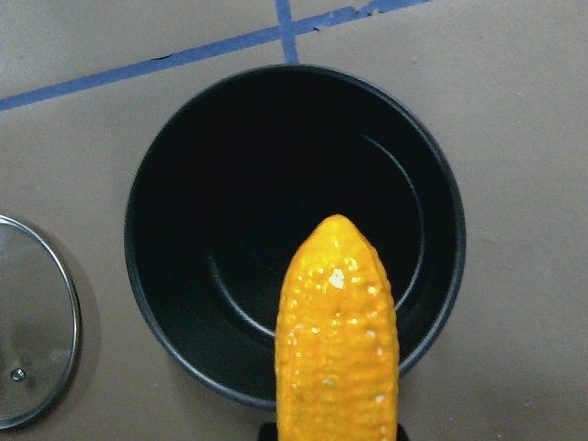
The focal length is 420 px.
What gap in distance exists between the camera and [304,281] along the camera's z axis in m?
0.139

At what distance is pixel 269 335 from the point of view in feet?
0.937

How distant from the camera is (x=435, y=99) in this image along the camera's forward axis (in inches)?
10.98

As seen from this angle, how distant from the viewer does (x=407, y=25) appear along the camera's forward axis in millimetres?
282

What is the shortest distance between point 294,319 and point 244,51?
0.230m

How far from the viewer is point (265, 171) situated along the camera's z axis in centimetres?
29.0

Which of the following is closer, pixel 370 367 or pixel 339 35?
pixel 370 367

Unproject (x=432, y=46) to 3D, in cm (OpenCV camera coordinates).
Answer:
(9.0, -11.4, 27.9)

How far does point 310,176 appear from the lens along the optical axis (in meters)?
0.288

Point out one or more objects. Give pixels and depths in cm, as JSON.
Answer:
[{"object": "corn", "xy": [339, 339], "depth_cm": 13.0}]

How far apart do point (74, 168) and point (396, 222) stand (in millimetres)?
250

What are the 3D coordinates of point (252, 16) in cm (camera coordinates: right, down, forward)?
(-3.1, -14.4, 30.3)

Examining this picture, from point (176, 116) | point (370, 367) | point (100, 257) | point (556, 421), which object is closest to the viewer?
point (370, 367)

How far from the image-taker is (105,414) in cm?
32.7

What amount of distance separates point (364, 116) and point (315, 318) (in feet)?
0.493

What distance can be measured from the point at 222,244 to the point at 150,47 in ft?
0.528

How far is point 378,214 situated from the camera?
279 millimetres

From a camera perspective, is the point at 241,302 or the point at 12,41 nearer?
the point at 241,302
